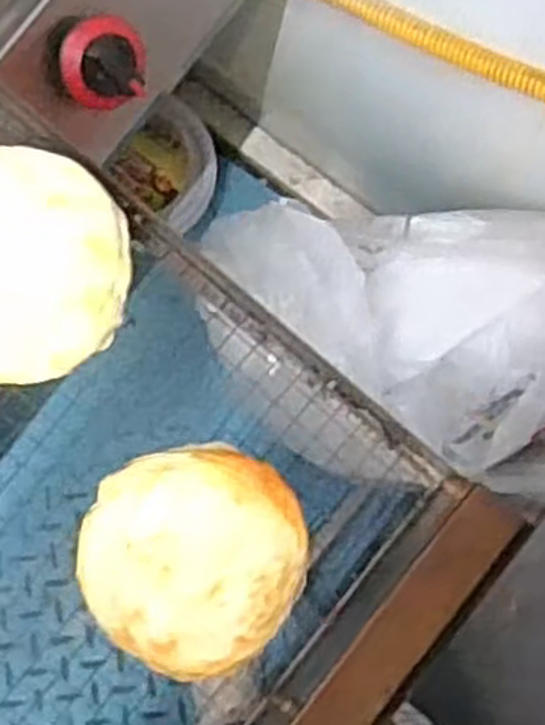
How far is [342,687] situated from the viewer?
1.506ft

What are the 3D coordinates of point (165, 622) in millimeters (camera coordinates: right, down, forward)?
(-51, 123, 462)

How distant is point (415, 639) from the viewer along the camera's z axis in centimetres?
46.2

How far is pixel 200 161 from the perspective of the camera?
1024 mm

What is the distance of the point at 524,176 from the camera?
102.6cm

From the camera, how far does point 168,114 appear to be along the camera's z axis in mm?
1002

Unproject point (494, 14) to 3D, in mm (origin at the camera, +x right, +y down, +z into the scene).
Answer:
(154, -243, 681)

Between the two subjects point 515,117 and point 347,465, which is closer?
point 347,465

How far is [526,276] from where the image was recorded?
2.285 feet

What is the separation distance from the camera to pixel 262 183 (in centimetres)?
115.6

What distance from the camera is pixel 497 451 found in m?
0.702

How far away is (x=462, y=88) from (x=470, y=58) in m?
0.364

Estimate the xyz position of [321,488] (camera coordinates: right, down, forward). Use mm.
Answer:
(26, 67, 522)

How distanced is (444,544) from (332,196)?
2.407 feet

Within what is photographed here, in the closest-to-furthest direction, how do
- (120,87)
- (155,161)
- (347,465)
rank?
(347,465), (120,87), (155,161)

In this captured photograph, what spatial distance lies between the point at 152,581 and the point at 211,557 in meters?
0.030

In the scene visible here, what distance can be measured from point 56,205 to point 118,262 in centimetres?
4.3

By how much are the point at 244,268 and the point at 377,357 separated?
114 mm

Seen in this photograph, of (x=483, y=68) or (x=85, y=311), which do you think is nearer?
(x=85, y=311)

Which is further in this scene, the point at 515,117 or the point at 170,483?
the point at 515,117

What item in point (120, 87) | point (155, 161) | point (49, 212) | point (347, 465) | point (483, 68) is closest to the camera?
point (49, 212)

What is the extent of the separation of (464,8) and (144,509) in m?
0.443

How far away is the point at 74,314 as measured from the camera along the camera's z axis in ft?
1.532
